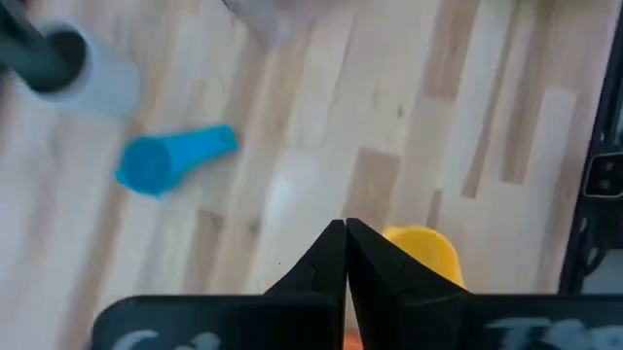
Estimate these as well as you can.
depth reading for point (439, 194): 344 mm
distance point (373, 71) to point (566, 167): 230 mm
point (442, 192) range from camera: 343 mm
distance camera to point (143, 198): 387 mm
